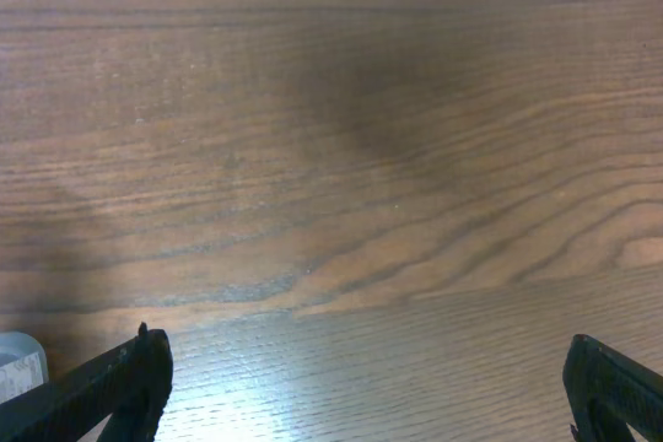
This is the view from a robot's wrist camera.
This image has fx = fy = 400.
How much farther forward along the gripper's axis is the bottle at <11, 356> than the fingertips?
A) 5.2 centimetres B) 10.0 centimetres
B) 10.0 centimetres

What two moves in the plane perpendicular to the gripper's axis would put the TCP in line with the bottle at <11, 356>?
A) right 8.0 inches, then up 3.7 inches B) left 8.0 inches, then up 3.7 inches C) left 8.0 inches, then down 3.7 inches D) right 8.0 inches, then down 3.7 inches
C) left 8.0 inches, then down 3.7 inches

